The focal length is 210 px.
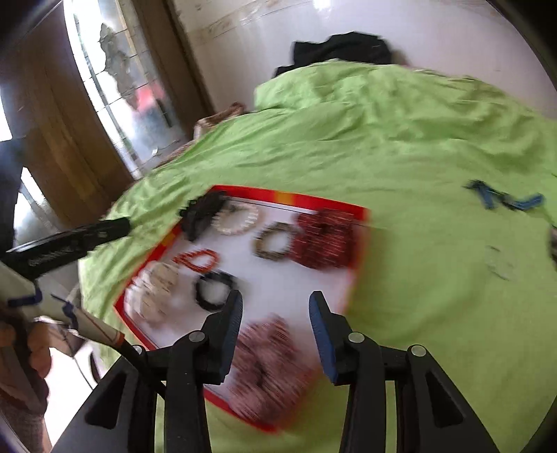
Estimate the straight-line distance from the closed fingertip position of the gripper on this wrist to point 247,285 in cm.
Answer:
11.1

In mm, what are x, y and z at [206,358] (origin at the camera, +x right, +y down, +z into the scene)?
(-26, 45, 69)

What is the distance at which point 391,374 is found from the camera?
0.062 metres

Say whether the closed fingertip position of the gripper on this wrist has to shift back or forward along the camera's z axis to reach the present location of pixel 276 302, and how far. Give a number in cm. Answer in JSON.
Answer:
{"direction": "forward", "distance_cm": 8.4}

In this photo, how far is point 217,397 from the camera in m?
0.149

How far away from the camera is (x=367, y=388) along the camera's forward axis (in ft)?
0.163

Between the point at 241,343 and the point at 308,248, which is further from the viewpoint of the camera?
the point at 308,248

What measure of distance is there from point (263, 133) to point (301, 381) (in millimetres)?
512

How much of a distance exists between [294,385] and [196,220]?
247 millimetres

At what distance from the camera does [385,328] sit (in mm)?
172

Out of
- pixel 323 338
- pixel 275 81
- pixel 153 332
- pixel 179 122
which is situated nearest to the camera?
pixel 323 338

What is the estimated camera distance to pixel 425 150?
0.328 metres

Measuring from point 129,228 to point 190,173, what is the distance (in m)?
0.318

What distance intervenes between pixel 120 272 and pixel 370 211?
15.69 inches

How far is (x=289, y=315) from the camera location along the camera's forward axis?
201mm

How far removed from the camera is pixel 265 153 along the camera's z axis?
1.455 feet

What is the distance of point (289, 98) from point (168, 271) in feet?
1.877

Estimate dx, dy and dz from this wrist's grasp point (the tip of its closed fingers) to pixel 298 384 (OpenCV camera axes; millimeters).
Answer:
(16, 71, 2)

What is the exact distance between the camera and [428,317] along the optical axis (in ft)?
0.534

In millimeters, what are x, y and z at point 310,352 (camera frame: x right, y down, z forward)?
(32, 102, 172)

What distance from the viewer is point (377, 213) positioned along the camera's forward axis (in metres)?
0.269

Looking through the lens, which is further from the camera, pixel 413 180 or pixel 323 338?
pixel 413 180

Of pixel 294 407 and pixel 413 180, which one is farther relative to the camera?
pixel 413 180

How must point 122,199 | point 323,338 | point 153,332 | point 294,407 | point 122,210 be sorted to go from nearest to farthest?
point 323,338 < point 294,407 < point 153,332 < point 122,210 < point 122,199

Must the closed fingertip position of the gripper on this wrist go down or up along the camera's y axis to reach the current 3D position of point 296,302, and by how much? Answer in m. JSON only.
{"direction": "down", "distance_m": 0.028}

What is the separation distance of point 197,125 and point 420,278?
775 mm

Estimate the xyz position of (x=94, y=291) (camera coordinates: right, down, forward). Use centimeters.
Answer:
(-32.8, 9.5, 27.6)
